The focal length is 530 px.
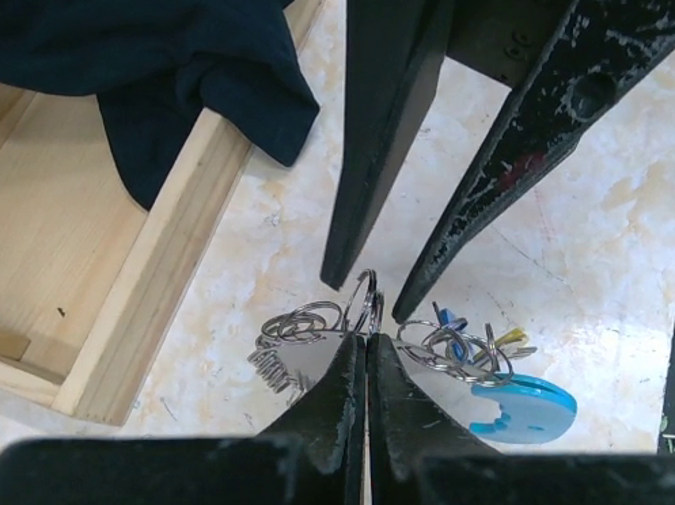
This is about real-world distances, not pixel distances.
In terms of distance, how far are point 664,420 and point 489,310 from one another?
0.116 metres

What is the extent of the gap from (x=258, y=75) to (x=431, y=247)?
272mm

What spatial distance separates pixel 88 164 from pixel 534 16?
39.5 centimetres

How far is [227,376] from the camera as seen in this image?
34.1cm

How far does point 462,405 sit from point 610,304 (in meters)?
0.181

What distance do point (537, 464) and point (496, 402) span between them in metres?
0.149

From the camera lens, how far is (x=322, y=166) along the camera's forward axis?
0.393m

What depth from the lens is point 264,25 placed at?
14.02 inches

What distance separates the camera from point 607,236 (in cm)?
32.5

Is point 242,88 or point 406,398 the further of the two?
point 242,88

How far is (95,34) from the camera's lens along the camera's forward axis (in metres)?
0.358

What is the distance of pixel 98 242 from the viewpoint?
0.402 meters

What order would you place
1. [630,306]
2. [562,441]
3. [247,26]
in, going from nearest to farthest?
1. [562,441]
2. [630,306]
3. [247,26]

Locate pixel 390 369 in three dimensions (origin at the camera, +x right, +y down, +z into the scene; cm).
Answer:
(1.2, 2.6, 11.5)

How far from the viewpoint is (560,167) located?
0.352 metres

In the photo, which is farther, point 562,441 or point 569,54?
point 562,441

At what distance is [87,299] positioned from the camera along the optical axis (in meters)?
0.383

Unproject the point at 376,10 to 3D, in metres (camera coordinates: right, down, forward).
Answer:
(0.008, -0.047, 0.105)

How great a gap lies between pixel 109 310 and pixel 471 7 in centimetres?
26.7

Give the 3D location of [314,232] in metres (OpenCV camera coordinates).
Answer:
(-0.016, -0.013, 0.371)

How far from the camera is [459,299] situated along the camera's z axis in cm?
32.9

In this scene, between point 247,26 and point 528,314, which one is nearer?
point 528,314

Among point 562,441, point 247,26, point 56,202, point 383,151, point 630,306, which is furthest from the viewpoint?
point 56,202
